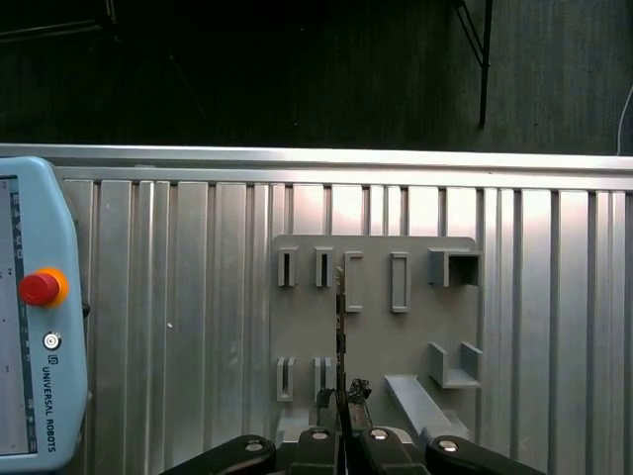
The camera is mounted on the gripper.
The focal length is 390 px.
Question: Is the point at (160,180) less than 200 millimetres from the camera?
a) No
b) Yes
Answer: a) No

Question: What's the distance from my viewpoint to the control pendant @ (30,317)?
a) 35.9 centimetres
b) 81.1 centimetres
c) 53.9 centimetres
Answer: a) 35.9 centimetres

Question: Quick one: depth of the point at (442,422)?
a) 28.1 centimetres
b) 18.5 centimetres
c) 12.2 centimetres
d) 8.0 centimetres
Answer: a) 28.1 centimetres

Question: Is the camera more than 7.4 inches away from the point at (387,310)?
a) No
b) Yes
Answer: b) Yes

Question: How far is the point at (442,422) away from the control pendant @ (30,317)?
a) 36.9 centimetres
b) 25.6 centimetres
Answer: a) 36.9 centimetres

